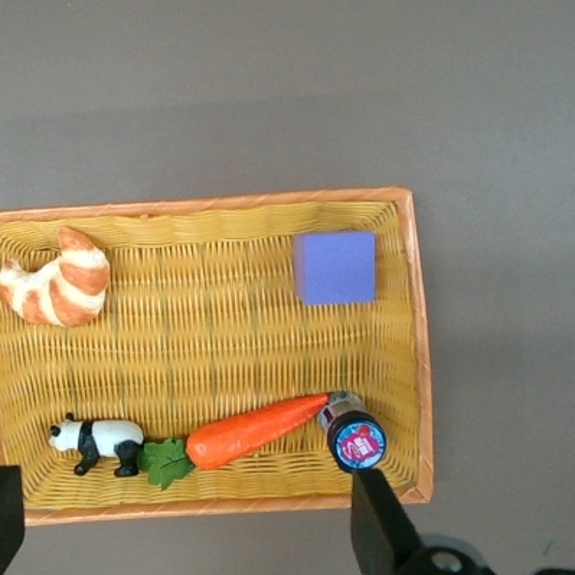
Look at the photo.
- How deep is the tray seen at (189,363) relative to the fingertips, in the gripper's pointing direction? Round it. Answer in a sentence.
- The forward offset of the tray seen at (189,363) from the gripper's fingertips along the approach axis is 15 in.
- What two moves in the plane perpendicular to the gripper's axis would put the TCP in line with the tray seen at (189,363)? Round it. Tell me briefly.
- Move 1 in to the left and 2 in down.
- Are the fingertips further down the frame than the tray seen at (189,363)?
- Yes.
